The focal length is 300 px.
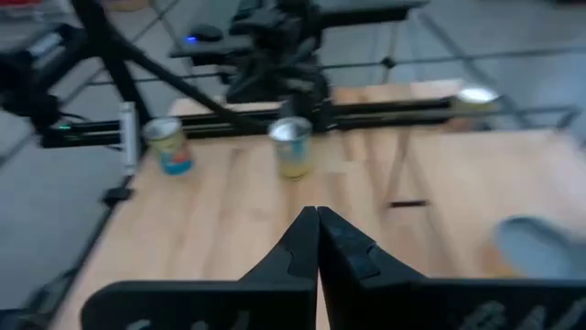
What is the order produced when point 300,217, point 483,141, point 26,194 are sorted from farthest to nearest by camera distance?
1. point 26,194
2. point 483,141
3. point 300,217

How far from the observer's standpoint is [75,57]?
0.72 metres

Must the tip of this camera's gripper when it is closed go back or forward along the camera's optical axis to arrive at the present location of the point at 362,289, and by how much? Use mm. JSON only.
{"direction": "back", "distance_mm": 51}

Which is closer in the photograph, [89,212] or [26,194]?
[89,212]

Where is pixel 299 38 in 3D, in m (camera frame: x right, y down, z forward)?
(0.013, -0.198, 0.457)

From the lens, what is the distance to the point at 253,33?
0.42 m

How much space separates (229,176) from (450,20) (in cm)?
364.7

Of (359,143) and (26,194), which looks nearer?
(359,143)

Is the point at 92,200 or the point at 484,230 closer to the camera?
the point at 484,230

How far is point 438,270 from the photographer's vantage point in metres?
0.41

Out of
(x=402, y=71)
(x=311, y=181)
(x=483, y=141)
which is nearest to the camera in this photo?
(x=483, y=141)

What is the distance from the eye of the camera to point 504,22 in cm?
307.9

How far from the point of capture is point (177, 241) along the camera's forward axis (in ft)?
1.59

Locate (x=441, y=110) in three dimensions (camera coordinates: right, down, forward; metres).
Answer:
(0.332, -0.125, 0.655)

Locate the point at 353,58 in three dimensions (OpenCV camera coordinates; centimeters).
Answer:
(57.2, -99.7, 273.2)

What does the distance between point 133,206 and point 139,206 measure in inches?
0.50

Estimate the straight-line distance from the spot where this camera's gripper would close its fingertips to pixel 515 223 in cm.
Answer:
24.0

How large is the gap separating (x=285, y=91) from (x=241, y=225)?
0.23 meters

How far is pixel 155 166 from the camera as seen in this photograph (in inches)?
24.53

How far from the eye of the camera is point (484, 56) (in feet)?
8.37

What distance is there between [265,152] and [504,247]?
17.93 inches

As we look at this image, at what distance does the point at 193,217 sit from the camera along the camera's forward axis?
20.29 inches

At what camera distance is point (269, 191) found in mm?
547

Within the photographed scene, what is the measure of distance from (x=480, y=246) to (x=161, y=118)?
0.55 m

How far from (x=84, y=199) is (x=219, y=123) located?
1.075ft

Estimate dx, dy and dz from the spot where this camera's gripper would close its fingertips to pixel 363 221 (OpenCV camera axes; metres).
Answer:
(0.106, 0.070, 0.372)

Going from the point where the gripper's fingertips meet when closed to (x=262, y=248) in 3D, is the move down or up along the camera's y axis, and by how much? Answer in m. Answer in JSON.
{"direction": "down", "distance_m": 0.108}
